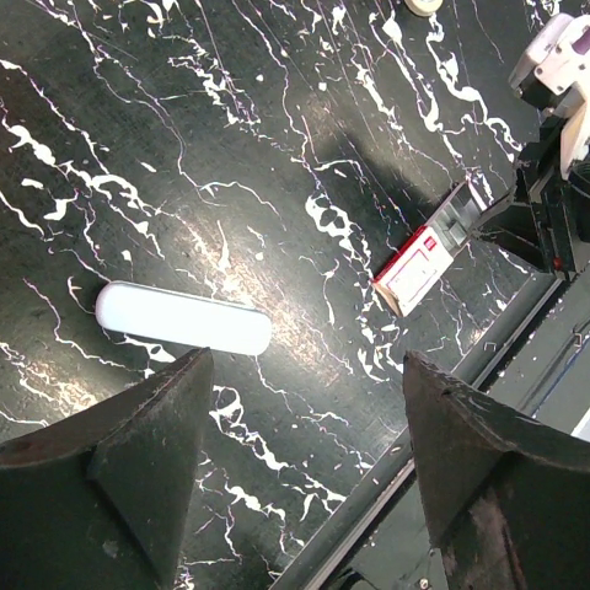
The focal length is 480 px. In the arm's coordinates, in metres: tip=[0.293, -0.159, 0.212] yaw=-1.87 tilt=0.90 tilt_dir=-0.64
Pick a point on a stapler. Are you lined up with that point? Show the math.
Stapler: pixel (183, 317)
Where the gripper would land if it went straight down: (207, 322)
Gap right in the image ~ -0.014 m
Gap up in the image ~ 0.003 m
Image right, in the arm's axes = (cos(yaw), sin(yaw)) = (cos(-1.87), sin(-1.87)) = (-0.295, -0.956)
Image up, in the arm's axes = (-sin(yaw), cos(yaw)) = (0.956, -0.295)
Move = gap right * image right + gap up * image up = -0.014 * (-0.295, -0.956) + 0.003 * (0.956, -0.295) = (0.007, 0.012) m
Goal = tip + move = (0.293, -0.159) + (0.007, 0.012) = (0.300, -0.147) m
Distance to move = sqrt(0.007**2 + 0.012**2) = 0.014 m
Lined up (within 0.02 m)? 0.014 < 0.02, so yes
